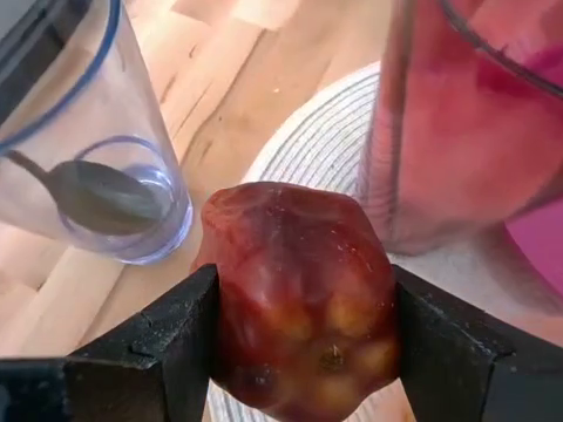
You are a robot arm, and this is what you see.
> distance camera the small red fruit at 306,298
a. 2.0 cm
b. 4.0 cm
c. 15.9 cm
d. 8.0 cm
d.
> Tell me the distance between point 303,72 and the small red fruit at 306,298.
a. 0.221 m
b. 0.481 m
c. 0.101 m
a.
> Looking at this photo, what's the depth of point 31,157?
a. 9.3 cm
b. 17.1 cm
a.
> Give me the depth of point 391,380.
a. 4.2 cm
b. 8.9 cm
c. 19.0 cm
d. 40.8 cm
b.
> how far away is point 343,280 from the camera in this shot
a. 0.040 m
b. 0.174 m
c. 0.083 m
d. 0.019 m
c.
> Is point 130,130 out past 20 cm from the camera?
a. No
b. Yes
a.
